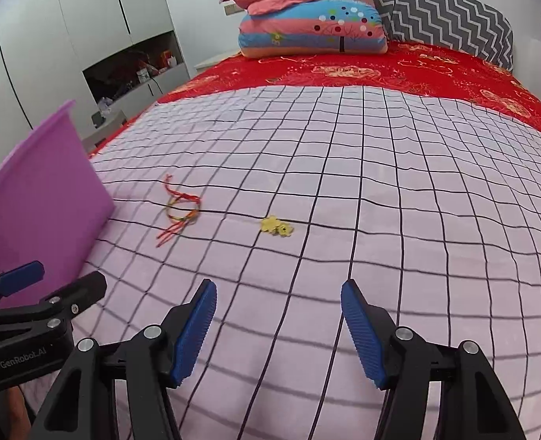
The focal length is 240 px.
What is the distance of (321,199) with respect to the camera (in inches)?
10.13

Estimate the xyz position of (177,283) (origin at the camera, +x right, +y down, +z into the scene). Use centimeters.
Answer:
(-9.2, 6.2, 22.0)

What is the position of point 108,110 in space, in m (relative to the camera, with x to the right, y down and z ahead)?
(-1.159, -0.790, 1.309)

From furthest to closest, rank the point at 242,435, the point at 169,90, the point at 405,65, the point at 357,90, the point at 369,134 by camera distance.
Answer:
the point at 169,90 → the point at 405,65 → the point at 357,90 → the point at 369,134 → the point at 242,435

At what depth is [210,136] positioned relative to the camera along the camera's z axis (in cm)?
41.0

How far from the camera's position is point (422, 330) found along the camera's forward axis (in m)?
0.147

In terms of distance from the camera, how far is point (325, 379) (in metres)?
0.141

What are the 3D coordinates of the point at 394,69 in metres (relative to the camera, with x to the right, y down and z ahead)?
(0.409, -0.515, 0.622)

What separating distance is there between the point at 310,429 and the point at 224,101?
2.058 ft

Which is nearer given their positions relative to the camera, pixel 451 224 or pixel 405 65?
pixel 451 224

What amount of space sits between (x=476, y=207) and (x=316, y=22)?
0.890 m

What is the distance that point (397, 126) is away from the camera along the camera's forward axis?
344 mm

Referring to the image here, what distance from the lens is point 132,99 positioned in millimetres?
1521

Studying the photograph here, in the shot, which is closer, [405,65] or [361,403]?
[361,403]

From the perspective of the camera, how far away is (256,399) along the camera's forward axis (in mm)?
139

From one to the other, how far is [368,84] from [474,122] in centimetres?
28.2

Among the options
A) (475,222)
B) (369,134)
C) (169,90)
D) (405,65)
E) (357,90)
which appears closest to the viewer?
(475,222)

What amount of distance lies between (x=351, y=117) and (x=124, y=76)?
84.81 inches

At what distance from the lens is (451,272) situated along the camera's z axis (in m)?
0.169

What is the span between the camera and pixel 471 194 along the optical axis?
0.220 metres

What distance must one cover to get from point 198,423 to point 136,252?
19.8cm

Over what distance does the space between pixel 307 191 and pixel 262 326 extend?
155 millimetres

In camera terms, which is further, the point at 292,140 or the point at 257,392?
the point at 292,140
